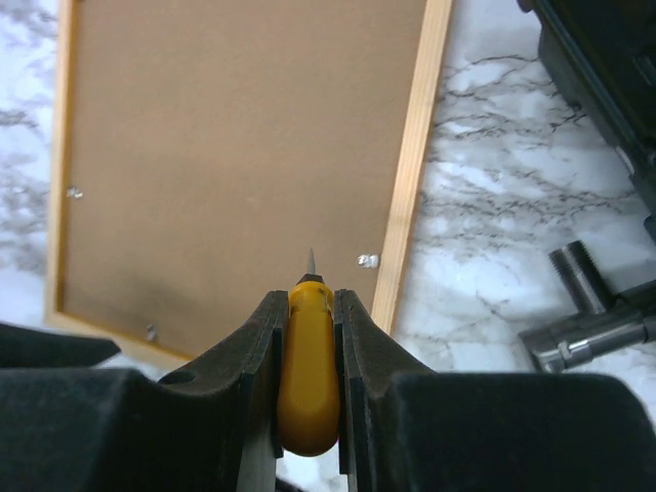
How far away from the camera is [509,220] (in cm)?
25.2

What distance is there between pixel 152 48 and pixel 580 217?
0.35m

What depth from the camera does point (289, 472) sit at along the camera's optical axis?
1.073ft

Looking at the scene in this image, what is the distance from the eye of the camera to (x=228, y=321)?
332mm

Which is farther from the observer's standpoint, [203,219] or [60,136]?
[60,136]

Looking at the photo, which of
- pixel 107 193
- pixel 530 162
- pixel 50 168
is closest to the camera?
pixel 530 162

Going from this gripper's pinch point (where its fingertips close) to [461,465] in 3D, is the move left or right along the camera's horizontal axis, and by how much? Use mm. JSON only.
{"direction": "right", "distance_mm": 16}

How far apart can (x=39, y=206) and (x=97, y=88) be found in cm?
13.9

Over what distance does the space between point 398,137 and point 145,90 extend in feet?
0.74

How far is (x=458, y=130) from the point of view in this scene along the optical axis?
25.8cm

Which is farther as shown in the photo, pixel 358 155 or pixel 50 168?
pixel 50 168

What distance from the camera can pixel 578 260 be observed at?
0.22m

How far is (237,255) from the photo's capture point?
1.068 ft

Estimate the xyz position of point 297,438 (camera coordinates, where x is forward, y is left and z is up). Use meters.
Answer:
(0.089, 0.007, -0.042)

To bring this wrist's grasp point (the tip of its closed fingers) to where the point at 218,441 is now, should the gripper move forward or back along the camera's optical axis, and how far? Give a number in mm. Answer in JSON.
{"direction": "back", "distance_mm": 95}

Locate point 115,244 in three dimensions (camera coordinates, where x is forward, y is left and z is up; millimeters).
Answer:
(372, 201, 3)

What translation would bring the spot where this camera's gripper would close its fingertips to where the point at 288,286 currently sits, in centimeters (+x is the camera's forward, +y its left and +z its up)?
(16.2, 2.7, -1.0)

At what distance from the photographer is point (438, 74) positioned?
0.26 metres

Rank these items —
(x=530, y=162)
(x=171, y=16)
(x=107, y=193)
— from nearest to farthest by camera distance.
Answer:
(x=530, y=162)
(x=171, y=16)
(x=107, y=193)

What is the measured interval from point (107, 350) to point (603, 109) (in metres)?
0.31

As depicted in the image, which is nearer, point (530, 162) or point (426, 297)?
point (530, 162)

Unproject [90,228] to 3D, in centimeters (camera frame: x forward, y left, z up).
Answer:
(38.2, 23.0, 1.9)

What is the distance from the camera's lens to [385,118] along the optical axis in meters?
0.27

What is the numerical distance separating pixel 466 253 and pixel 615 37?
0.506 ft

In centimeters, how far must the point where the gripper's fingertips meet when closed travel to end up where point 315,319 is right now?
2.7

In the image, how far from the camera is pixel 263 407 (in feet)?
0.26

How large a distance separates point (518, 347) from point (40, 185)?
17.95 inches
